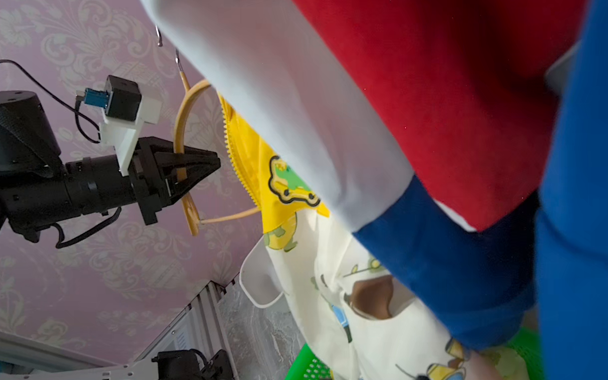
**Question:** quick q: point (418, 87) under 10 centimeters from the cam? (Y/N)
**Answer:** Y

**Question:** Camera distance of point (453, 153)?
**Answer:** 8.7 centimeters

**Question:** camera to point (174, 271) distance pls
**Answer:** 88.2 centimeters

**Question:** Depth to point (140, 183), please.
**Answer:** 41.8 centimeters

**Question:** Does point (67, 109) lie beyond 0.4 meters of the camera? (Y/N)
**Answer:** Y

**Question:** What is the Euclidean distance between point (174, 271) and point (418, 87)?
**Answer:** 89.1 centimeters

